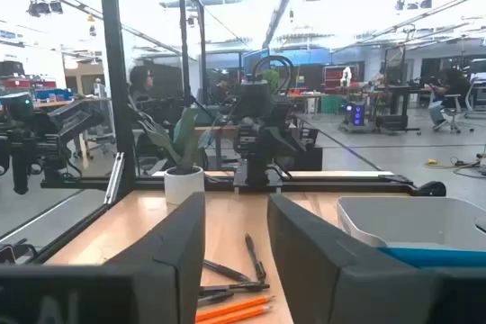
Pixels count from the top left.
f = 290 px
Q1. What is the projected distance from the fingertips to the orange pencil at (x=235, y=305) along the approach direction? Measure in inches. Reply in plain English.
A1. The along-axis distance from the fingertips to the orange pencil at (x=235, y=305) works out to 7 inches.

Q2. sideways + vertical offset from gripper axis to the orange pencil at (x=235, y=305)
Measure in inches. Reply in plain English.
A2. Aligning the claw with the orange pencil at (x=235, y=305) in gripper coordinates takes 1 inch right and 9 inches down.

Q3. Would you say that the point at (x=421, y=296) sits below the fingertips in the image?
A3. Yes.

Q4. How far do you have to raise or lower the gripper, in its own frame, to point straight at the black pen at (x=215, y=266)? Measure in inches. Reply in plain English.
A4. In the end effector's frame, the vertical correction needed to align with the black pen at (x=215, y=266) is 10 inches down.

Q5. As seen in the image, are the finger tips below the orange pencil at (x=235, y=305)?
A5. No.

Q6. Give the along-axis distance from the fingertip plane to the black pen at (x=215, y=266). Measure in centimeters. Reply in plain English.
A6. The remaining forward travel before the fingers are even with the black pen at (x=215, y=266) is 26 centimeters.

